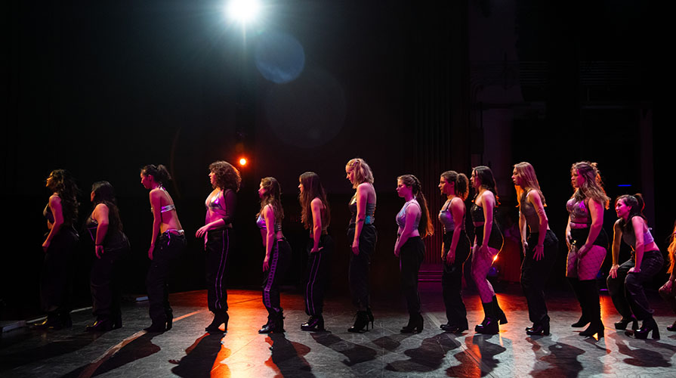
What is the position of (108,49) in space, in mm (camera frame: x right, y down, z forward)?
(-3800, -2306, 8031)

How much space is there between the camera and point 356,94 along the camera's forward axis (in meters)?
9.70

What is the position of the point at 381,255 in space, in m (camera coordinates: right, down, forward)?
(0.74, 1.16, 8.39)

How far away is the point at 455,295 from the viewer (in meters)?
4.81

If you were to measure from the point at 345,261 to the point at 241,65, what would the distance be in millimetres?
4236

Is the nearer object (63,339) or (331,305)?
(63,339)

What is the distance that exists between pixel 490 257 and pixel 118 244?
367cm

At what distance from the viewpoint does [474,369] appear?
3.50m

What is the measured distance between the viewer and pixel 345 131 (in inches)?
380

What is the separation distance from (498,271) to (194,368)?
22.2 ft

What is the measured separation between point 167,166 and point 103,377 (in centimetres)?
639

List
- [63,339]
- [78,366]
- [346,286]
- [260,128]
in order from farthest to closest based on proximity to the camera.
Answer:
1. [260,128]
2. [346,286]
3. [63,339]
4. [78,366]

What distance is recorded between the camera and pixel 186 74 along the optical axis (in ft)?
31.7

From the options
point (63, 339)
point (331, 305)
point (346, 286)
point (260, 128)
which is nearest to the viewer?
point (63, 339)

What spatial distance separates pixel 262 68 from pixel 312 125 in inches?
64.3

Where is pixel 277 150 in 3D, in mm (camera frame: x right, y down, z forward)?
(-1216, -783, 9766)

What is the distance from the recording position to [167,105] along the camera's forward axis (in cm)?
921

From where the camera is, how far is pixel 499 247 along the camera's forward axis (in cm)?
468

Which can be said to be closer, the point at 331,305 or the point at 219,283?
the point at 219,283

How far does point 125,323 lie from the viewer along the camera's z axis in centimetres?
525

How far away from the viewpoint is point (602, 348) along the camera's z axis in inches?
164

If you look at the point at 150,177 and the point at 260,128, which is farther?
the point at 260,128

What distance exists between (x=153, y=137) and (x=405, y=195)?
5.77m
